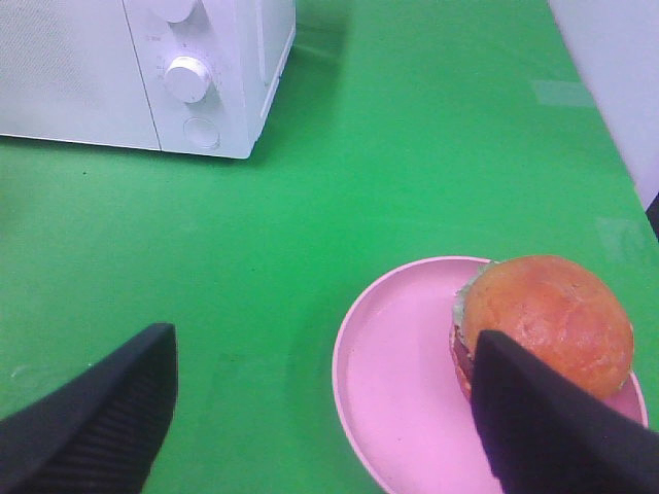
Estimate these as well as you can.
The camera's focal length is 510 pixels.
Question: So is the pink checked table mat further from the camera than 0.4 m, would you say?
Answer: There isn't a pink checked table mat in this view.

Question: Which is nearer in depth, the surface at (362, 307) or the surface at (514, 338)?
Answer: I'd say the surface at (514, 338).

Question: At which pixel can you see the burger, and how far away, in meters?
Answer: (541, 320), 0.289 m

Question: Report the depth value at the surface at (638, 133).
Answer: The camera is 0.536 m from the surface at (638, 133).

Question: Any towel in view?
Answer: No.

